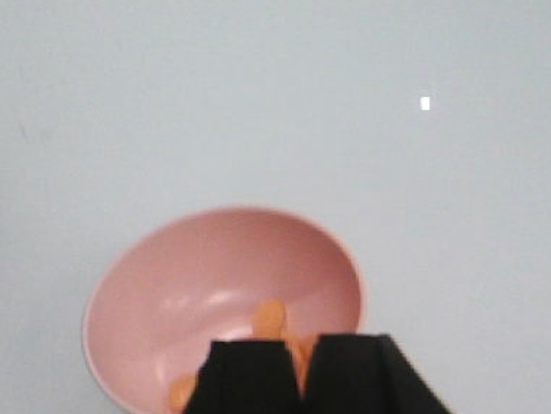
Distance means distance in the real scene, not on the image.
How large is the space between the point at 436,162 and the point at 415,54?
0.449ft

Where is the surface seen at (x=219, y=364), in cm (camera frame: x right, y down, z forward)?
(-0.8, 2.3, 10.4)

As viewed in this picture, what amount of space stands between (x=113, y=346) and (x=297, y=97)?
0.269 m

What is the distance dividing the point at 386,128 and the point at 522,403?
0.230 m

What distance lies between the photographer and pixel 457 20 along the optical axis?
0.614 m

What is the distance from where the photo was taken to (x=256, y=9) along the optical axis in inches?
26.08

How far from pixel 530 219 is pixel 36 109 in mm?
386

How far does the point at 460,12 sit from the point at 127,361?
430mm

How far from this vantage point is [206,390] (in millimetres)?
97

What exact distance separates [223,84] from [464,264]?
25.9 cm

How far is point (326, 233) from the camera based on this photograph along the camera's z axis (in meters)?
0.385

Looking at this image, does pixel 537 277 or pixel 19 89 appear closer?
pixel 537 277

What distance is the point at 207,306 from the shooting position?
399 mm

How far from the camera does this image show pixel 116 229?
1.531ft

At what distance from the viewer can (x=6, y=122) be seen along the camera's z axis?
0.568m

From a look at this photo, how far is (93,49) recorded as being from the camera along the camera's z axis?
2.094 feet

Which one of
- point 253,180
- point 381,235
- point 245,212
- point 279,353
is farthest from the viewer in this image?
point 253,180

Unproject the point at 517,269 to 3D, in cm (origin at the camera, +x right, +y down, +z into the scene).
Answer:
(14.0, 3.6, 41.2)

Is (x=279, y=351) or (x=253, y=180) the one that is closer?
(x=279, y=351)

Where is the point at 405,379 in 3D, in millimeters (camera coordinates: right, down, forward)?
(18, 24, 98)

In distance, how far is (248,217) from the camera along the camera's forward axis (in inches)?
15.47

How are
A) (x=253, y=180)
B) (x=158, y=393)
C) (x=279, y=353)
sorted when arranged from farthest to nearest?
(x=253, y=180), (x=158, y=393), (x=279, y=353)

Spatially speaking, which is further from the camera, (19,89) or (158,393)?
(19,89)
